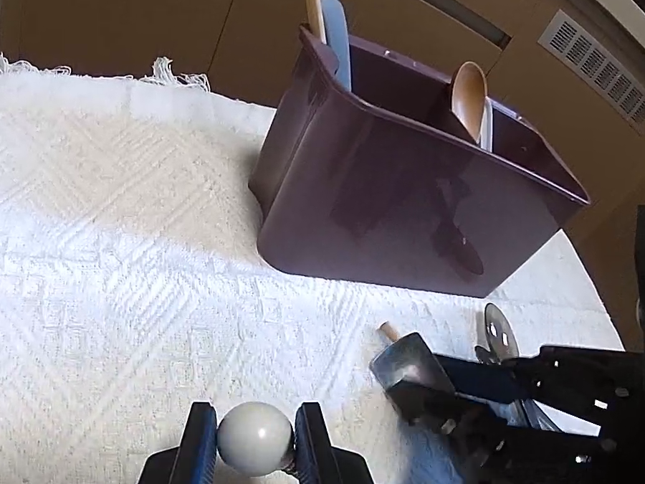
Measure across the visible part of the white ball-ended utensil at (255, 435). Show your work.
Real size ~ 2.0 cm
Endpoints: (255, 401), (255, 477)
Size in pixels = 477 - 401 = 76 px
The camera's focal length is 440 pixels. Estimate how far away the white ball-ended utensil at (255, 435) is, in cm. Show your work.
Depth = focal length * real size / size in pixels = 440 * 2.0 / 76 = 11.6 cm
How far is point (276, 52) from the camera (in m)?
0.69
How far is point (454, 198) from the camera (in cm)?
19.7
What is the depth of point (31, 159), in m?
0.22
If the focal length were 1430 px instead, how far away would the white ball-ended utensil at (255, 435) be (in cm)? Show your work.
Depth = focal length * real size / size in pixels = 1430 * 2.0 / 76 = 37.6 cm
